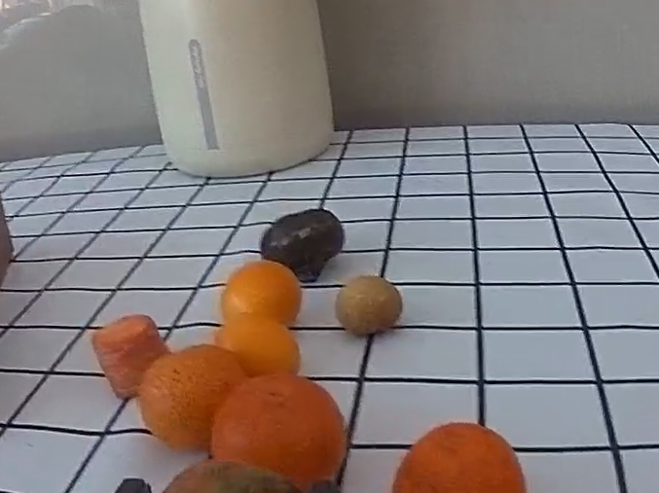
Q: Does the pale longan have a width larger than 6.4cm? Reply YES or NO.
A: NO
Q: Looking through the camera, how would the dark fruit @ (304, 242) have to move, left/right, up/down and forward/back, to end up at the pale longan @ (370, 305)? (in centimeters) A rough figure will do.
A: Right by 2cm, down by 3cm, back by 5cm
